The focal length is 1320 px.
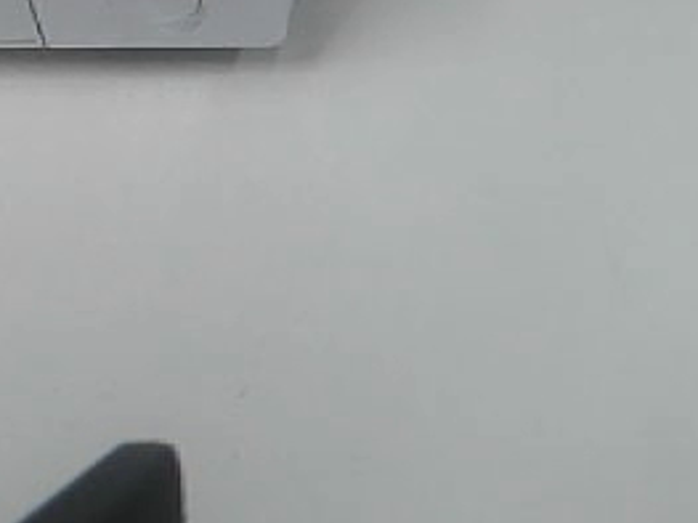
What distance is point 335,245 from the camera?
0.463m

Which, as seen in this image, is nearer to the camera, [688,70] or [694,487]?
[694,487]

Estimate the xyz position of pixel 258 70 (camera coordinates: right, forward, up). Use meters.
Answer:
(-0.035, 0.532, 0.076)

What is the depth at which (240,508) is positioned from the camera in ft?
1.304

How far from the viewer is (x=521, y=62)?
51.8 centimetres

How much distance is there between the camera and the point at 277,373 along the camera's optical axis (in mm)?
429

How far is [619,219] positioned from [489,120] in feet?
0.228

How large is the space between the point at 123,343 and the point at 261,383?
0.049 meters

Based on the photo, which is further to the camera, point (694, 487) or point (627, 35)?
point (627, 35)

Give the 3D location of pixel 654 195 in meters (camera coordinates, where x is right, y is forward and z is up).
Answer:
(0.108, 0.463, 0.023)

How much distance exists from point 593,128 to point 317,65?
115 mm

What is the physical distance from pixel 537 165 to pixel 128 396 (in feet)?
0.533

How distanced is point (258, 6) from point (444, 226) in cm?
11.6

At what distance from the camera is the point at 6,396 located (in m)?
0.436

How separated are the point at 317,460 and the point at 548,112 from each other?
17.0 cm

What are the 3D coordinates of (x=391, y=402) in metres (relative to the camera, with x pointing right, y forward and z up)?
(0.013, 0.415, -0.043)

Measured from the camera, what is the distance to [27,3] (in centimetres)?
51.6

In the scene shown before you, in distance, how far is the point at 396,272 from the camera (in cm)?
45.1

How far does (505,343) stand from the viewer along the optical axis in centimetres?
42.6

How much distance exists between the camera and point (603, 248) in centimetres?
44.9
